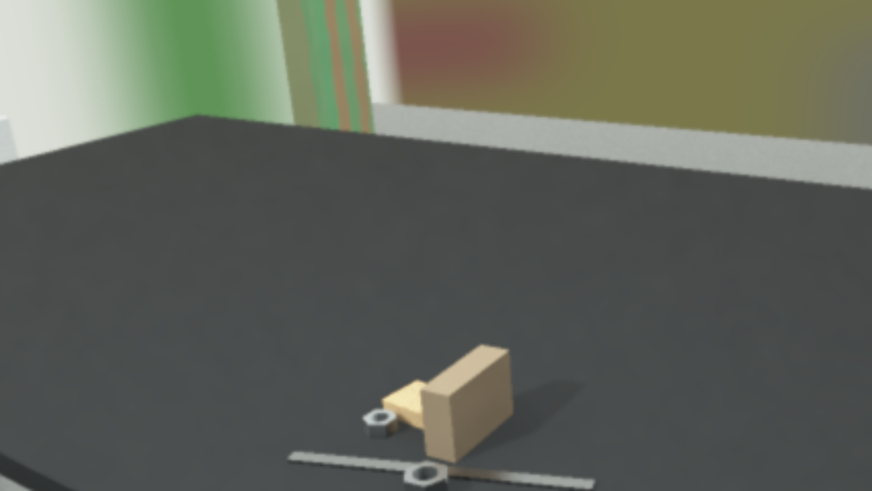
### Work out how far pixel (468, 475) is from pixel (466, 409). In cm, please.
6

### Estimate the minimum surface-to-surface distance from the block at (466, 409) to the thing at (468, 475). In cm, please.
1

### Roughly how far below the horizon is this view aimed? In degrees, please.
18

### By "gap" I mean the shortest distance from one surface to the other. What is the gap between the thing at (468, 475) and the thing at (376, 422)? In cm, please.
4

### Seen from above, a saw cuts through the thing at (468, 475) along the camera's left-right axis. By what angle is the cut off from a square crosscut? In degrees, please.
69

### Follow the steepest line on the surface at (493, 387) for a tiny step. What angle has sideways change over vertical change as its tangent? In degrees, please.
0

